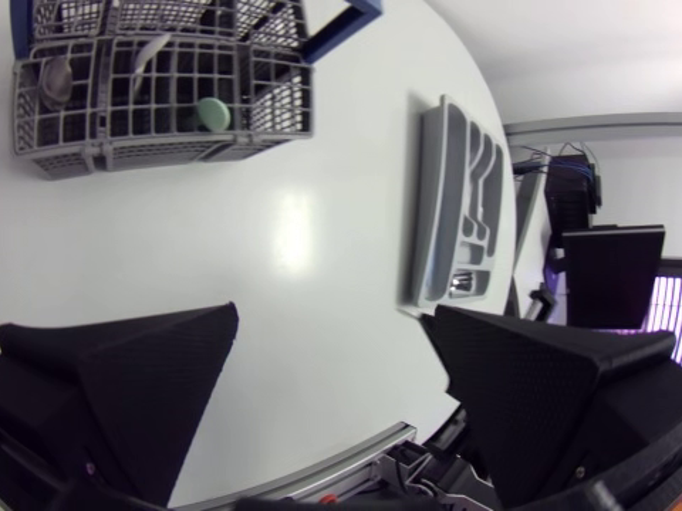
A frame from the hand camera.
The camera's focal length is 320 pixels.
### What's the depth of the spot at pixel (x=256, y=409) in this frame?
0.352 metres.

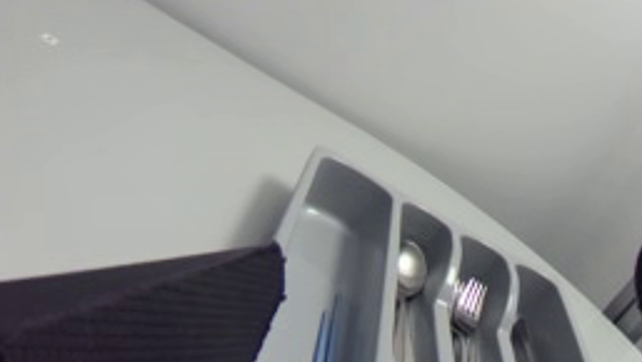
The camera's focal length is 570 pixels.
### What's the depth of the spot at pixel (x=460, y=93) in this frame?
0.809 metres.

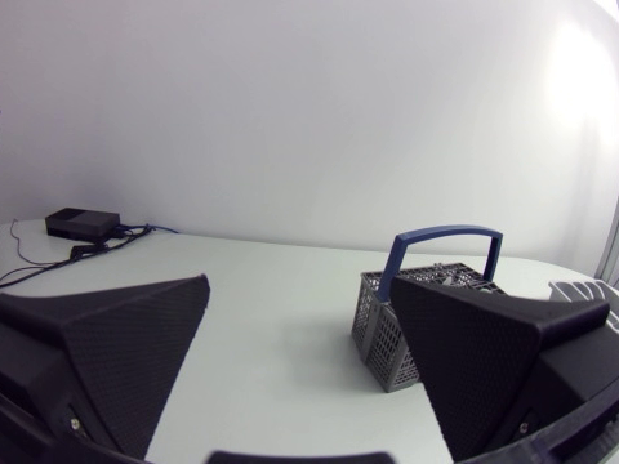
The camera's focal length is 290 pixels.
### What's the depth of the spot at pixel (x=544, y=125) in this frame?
0.698 metres.

